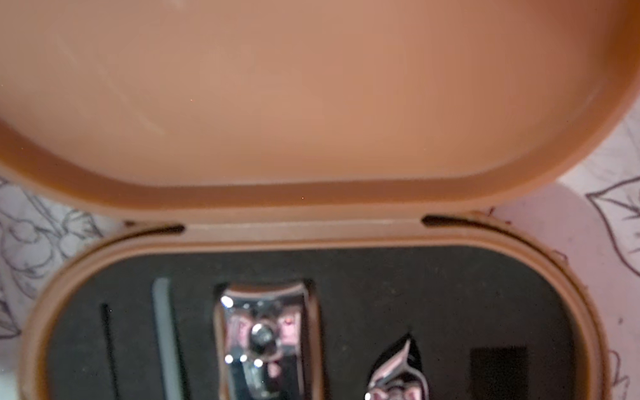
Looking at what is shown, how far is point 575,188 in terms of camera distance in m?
0.082

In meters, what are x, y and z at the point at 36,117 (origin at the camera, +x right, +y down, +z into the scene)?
(-0.041, -0.011, 0.077)

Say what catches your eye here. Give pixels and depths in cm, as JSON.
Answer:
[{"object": "case lid", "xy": [276, 14], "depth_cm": 6.5}]

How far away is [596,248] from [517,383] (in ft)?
0.108

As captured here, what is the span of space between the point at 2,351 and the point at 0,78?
0.068 metres

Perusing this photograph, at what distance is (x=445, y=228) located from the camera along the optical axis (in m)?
0.074

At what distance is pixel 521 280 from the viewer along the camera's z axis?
0.073 metres

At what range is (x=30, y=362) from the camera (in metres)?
0.089

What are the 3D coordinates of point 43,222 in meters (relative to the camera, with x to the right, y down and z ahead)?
(-0.058, 0.005, 0.109)

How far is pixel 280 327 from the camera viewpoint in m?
0.080

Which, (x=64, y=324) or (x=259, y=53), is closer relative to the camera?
(x=259, y=53)

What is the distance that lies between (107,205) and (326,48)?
0.044 m

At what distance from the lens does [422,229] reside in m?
0.074

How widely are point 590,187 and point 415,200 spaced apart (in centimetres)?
4.2

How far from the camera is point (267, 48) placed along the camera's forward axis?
6.7 cm

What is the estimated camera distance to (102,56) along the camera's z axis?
2.78 inches
